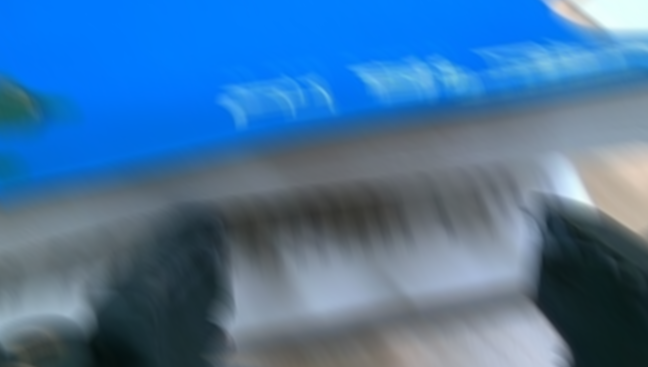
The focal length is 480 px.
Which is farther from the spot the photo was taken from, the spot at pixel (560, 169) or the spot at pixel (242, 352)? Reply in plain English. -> The spot at pixel (560, 169) is more distant.
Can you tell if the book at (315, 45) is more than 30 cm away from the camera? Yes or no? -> No.
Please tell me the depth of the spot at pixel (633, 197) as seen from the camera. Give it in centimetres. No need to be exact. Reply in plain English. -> It's about 17 cm away.
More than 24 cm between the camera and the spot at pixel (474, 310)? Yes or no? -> No.
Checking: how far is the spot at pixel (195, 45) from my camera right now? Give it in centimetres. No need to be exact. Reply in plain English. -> It's 17 cm away.
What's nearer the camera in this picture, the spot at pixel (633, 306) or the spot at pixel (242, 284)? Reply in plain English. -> The spot at pixel (633, 306) sits closer.
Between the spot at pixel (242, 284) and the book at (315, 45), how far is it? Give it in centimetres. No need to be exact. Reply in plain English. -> Estimated: 8 cm.
